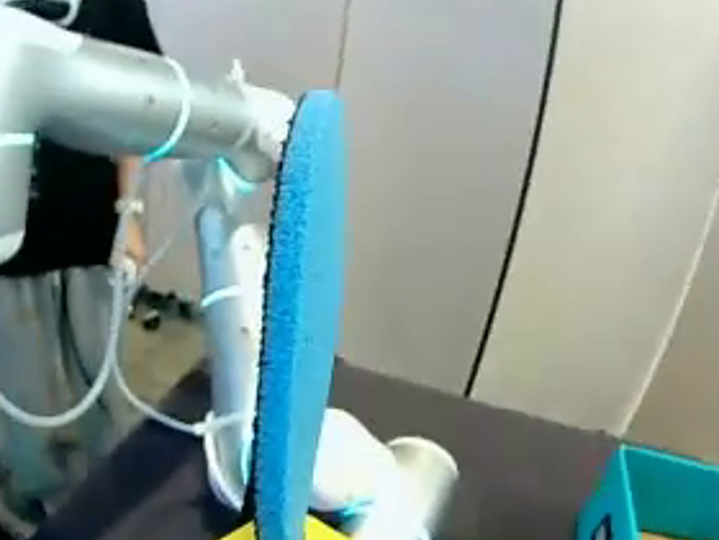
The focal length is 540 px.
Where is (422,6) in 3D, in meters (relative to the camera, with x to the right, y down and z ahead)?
(0.209, -0.798, 1.502)

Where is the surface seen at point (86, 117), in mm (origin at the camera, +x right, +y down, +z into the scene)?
(-202, -121, 361)

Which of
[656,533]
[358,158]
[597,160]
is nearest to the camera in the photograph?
[656,533]

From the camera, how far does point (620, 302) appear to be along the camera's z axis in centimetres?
163.3

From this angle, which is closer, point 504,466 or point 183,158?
point 183,158

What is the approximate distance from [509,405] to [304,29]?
1.43m

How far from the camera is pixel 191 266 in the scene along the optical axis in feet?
7.70

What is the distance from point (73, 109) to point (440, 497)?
0.50 m

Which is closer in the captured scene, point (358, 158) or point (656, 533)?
point (656, 533)

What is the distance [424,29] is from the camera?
4.968ft

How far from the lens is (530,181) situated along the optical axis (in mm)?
1440

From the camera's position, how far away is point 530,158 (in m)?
1.42

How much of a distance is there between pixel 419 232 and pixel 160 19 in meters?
1.19

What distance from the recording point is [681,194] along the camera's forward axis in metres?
1.50

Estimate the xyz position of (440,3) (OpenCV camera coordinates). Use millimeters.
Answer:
(258, -788, 1462)

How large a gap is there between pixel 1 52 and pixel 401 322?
5.346ft

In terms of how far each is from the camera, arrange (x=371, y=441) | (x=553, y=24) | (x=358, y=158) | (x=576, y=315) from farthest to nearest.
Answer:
1. (x=358, y=158)
2. (x=576, y=315)
3. (x=553, y=24)
4. (x=371, y=441)

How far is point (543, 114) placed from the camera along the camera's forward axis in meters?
1.36

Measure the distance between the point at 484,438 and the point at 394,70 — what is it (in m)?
1.19

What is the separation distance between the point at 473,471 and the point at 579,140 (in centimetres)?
103.2

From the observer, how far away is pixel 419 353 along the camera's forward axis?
1.82 m

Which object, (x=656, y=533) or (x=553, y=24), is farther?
(x=553, y=24)

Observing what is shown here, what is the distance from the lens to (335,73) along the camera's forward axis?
1.77 metres
